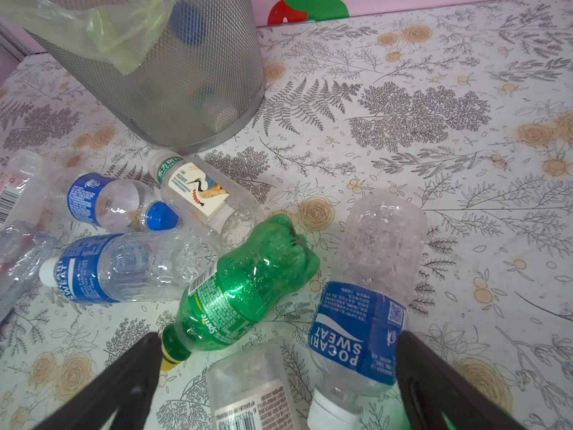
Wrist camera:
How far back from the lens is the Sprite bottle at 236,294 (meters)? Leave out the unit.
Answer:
0.180
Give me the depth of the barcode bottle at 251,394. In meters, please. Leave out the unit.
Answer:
0.158
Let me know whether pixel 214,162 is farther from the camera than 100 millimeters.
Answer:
Yes
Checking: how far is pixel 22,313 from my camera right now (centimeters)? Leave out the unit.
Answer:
27.5
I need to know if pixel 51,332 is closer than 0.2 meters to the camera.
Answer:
No
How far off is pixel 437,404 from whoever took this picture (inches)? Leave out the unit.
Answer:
2.9
